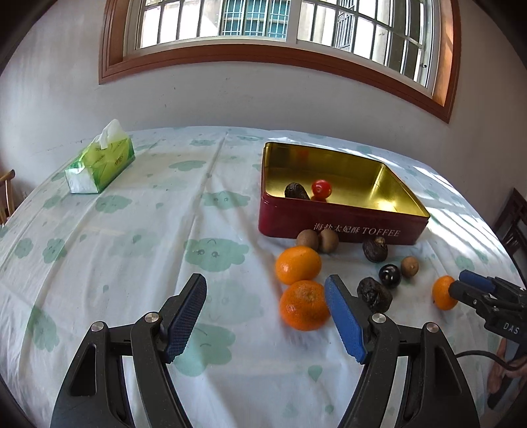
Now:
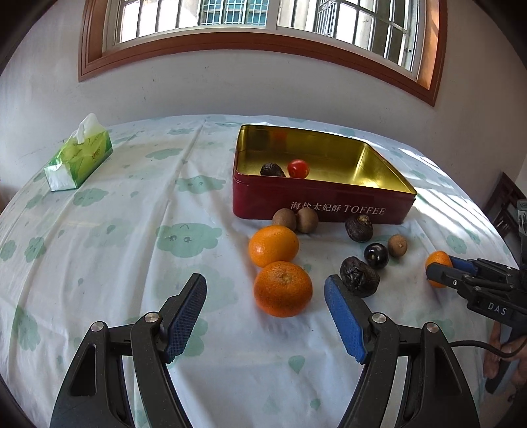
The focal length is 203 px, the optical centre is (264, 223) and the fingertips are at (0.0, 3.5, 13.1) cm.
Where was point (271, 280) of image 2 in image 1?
[297, 297]
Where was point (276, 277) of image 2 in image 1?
[302, 295]
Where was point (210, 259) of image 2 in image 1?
[237, 275]
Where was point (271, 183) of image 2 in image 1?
[297, 205]
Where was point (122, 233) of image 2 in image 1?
[148, 244]
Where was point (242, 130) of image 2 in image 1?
[266, 148]
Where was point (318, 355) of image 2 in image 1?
[334, 366]
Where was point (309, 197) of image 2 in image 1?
[331, 219]
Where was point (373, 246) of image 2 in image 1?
[387, 267]
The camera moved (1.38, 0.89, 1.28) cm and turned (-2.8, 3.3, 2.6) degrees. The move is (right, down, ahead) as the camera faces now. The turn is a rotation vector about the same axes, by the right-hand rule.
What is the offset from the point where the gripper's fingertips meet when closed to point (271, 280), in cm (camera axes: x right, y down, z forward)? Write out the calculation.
In image 1: (297, 297)
Lens distortion: too large to triangulate
Estimated depth ≈ 13.0 cm
Right of the camera ≈ 0.4 cm
Down from the camera ≈ 3.8 cm
Offset = (right, down, depth) - fingertips = (0.4, 3.8, 13.0) - (0.0, 3.5, 13.1) = (0.4, 0.3, -0.1) cm
Between the fingers? yes
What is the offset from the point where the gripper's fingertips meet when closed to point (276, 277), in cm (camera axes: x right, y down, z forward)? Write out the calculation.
In image 1: (302, 295)
Lens distortion: too large to triangulate
Estimated depth ≈ 13.1 cm
Right of the camera = (x - centre x) × depth / focal length = (276 - 264) × 13.1 / 203 = 0.8 cm
Down from the camera = (y - centre y) × depth / focal length = (277 - 223) × 13.1 / 203 = 3.5 cm
Offset = (right, down, depth) - fingertips = (0.8, 3.5, 13.1) - (0.0, 3.5, 13.1) = (0.8, 0.0, 0.0) cm
Between the fingers? yes
